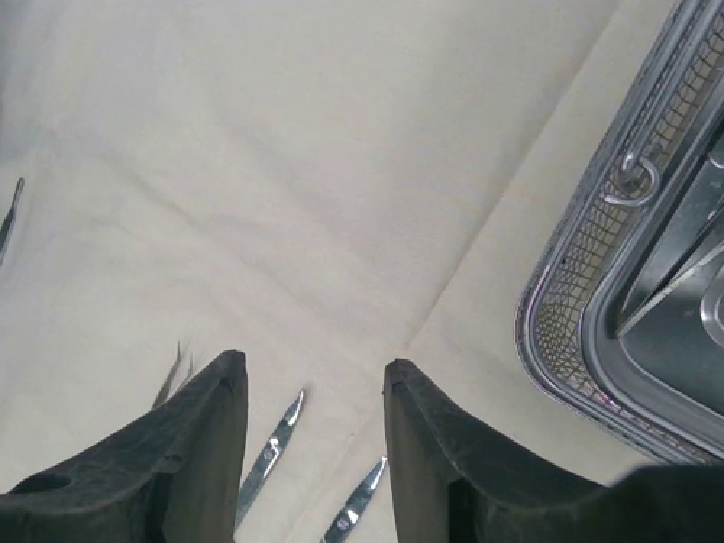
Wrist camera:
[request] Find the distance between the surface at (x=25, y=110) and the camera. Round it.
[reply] 43 centimeters.
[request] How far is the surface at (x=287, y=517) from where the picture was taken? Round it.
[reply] 33 centimeters.
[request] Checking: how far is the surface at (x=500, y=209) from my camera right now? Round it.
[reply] 28 centimeters.
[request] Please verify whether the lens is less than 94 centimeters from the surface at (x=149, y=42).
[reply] Yep.
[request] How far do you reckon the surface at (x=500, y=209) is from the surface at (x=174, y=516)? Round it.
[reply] 23 centimeters.
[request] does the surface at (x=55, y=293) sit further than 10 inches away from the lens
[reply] Yep.
